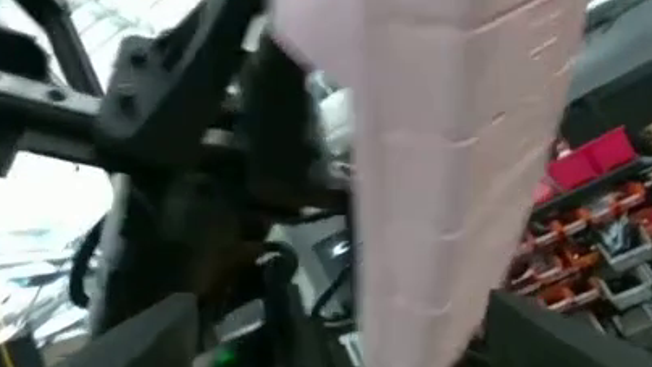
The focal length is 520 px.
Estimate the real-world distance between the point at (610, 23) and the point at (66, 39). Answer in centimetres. Roughly 531 cm
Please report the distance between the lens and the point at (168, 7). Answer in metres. Roughly 3.09 m
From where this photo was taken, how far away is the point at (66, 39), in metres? Roughly 0.74 m
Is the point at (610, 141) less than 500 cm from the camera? Yes
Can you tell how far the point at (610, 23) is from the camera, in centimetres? Roughly 501 cm
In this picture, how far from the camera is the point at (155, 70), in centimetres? Roughly 15 cm
